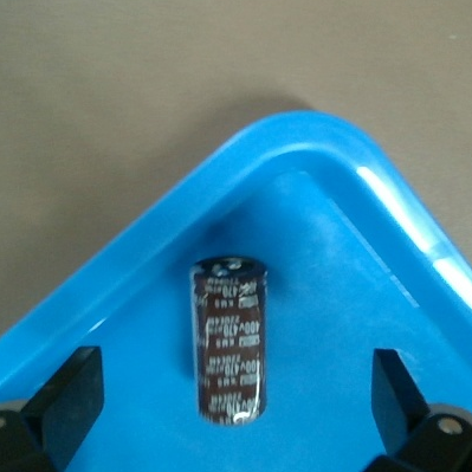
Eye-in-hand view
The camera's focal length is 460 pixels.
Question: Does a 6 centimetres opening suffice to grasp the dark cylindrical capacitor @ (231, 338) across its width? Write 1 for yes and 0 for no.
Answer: 1

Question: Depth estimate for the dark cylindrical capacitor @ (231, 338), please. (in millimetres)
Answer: 169

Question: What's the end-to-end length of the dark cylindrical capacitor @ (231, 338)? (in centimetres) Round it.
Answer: 6

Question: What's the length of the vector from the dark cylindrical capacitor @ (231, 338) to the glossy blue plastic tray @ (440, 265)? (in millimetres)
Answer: 82

